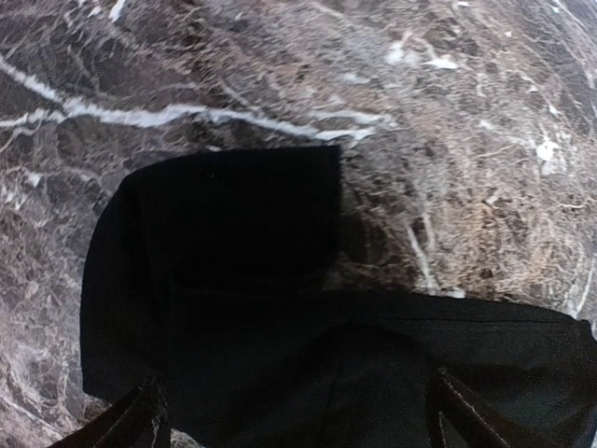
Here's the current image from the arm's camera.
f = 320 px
the black cloth at (233,243) depth estimate: 13 centimetres
viewer distance to point (413,282): 14 centimetres
which nearer point (440,392) vs point (47,181): point (440,392)
camera depth of point (248,420): 13 centimetres
camera distance difference point (553,87) vs point (96,389): 3 centimetres
range to point (541,393): 15 centimetres
